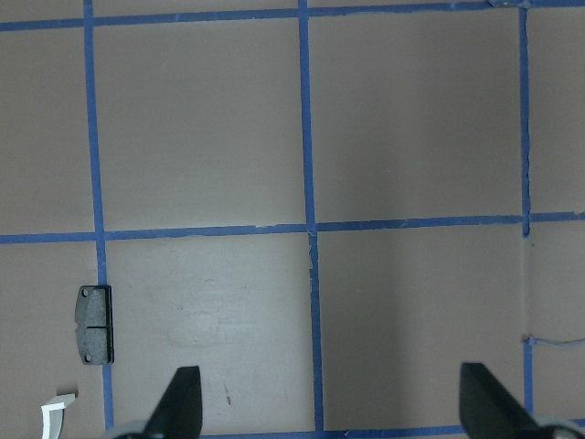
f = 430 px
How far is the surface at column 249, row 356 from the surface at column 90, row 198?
approx. 0.255 m
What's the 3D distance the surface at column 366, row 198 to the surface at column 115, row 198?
approx. 0.281 m
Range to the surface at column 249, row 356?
approx. 0.496 m
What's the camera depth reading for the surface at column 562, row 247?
approx. 0.483 m
